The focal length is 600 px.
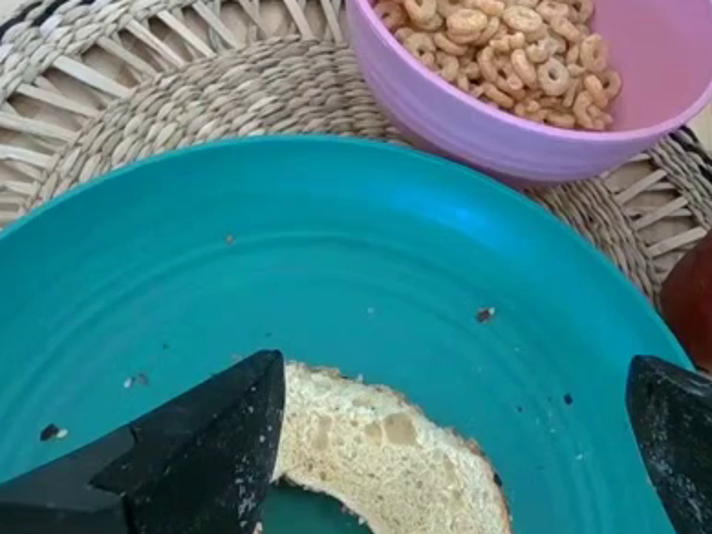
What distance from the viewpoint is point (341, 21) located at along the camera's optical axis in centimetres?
30.0

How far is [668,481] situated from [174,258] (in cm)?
16.7

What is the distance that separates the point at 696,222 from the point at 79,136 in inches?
10.67

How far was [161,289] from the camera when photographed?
0.677 ft

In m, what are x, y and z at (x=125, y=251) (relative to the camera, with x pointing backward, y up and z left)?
(-0.201, 0.005, 0.075)

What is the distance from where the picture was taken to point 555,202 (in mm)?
260

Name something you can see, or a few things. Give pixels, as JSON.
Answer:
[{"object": "bread ring", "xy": [381, 476]}]

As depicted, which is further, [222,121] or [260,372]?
[222,121]

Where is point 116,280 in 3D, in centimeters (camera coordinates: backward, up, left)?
(-20.1, -0.5, 7.8)

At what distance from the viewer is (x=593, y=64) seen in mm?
252

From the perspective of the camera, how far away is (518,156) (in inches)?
7.79

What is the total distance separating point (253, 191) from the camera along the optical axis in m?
0.212

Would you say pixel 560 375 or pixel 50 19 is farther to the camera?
pixel 50 19

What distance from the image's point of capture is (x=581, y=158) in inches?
7.61

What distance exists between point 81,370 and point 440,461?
115 millimetres

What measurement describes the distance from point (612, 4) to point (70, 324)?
25.9cm

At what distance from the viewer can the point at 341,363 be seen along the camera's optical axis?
208mm
